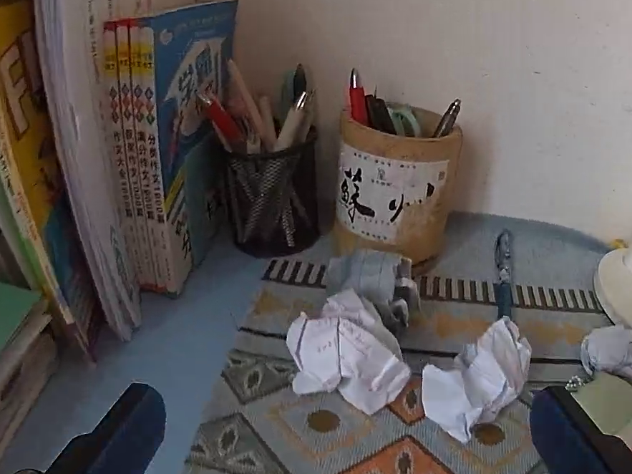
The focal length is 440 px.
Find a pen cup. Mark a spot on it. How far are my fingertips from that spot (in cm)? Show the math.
Where the fingertips would meet: at (342, 375), depth ≈ 13.1 cm
Pen cup: at (270, 191), depth ≈ 35.2 cm
Ahead = object depth − fingertip depth = 35.2 − 13.1 = 22.1 cm
Right of the fingertips ≈ -5.9 cm
Down from the fingertips ≈ -9.1 cm
Straight-line distance = √(ahead² + right² + down²) = √(22.1² + (-5.9)² + (-9.1)²) = 24.6 cm
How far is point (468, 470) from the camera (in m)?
0.222
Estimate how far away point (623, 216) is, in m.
0.402
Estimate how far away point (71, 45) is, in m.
0.169
